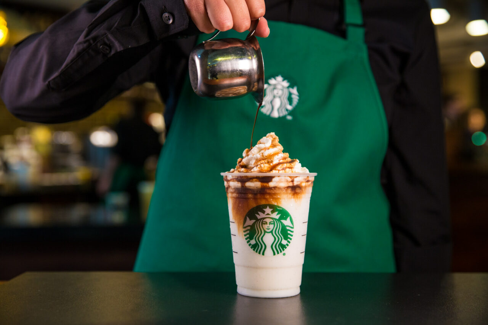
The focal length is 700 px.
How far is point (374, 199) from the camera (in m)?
0.954
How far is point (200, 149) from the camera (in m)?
0.917
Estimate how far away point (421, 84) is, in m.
0.971
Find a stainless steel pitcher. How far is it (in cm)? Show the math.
Pixel: (228, 68)
Edges: (189, 72), (263, 63)
Span in the image = √((263 − 189)² + (72 − 63)²) = 75 px
True span ≈ 7.9 cm
Distance = focal length × true span ÷ span in the image = 700 × 7.9 ÷ 75 = 73.7 cm
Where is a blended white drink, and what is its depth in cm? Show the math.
Pixel: (268, 219)
Edges: (268, 134), (268, 296)
Span in the image = 296 − 134 = 162 px
True span ≈ 16.3 cm
Distance = focal length × true span ÷ span in the image = 700 × 16.3 ÷ 162 = 70.4 cm
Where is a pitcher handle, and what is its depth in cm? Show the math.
Pixel: (247, 37)
Edges: (202, 42), (257, 26)
Span in the image = √((257 − 202)² + (42 − 26)²) = 57 px
True span ≈ 6.1 cm
Distance = focal length × true span ÷ span in the image = 700 × 6.1 ÷ 57 = 74.9 cm
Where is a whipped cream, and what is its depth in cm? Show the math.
Pixel: (267, 158)
Edges: (239, 158), (307, 169)
Span in the image = √((307 − 239)² + (169 − 158)²) = 69 px
True span ≈ 7.2 cm
Distance = focal length × true span ÷ span in the image = 700 × 7.2 ÷ 69 = 73.0 cm
